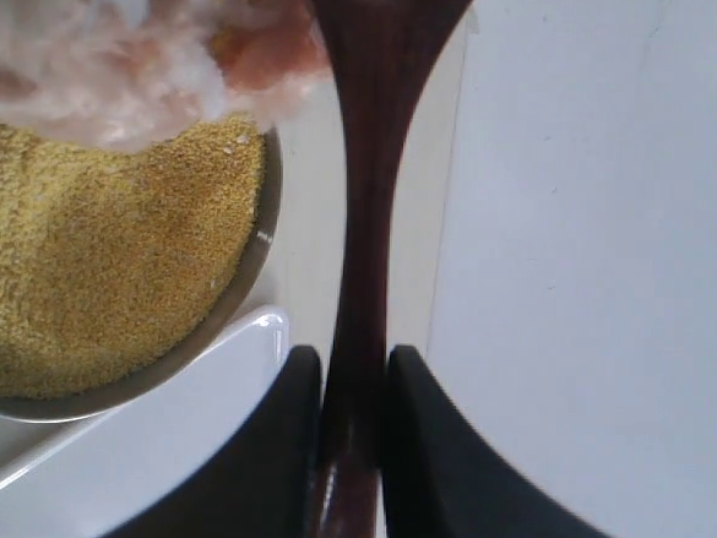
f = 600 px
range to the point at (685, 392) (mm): 531
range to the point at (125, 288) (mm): 246
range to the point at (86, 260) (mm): 232
